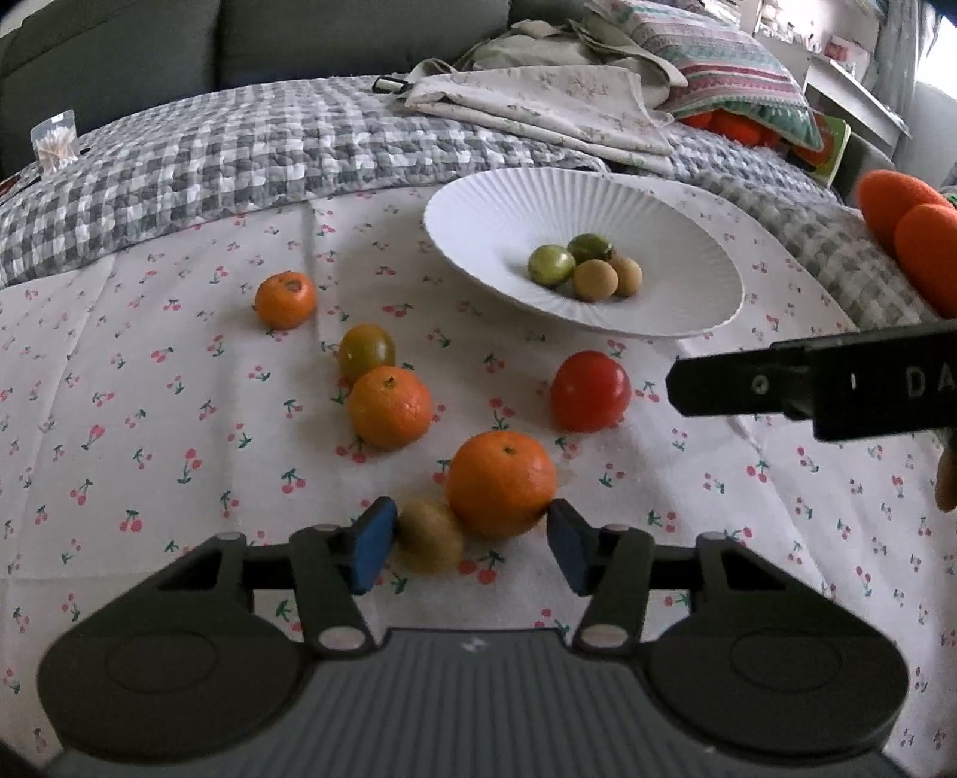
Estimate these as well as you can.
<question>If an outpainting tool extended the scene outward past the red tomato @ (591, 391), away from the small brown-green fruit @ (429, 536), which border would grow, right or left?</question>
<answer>Right.</answer>
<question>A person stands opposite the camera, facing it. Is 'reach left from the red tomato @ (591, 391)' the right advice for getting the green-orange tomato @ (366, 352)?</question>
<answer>No.</answer>
